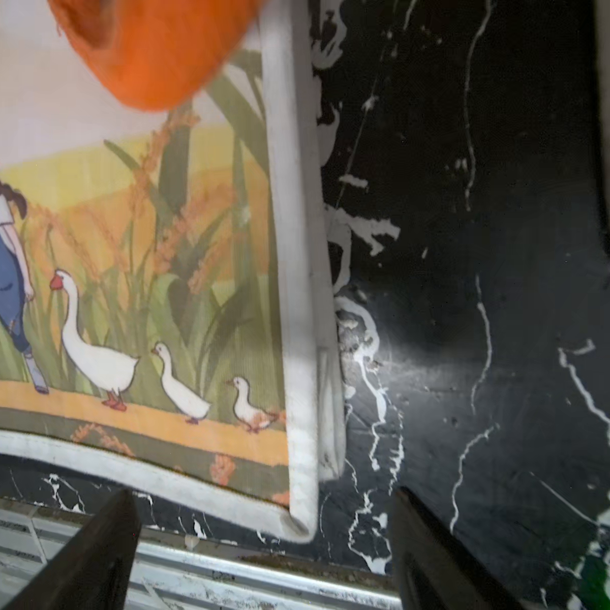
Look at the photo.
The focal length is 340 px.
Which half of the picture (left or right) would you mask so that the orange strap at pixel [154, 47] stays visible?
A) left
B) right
B) right
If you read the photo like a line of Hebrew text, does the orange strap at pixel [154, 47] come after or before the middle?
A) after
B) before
A) after
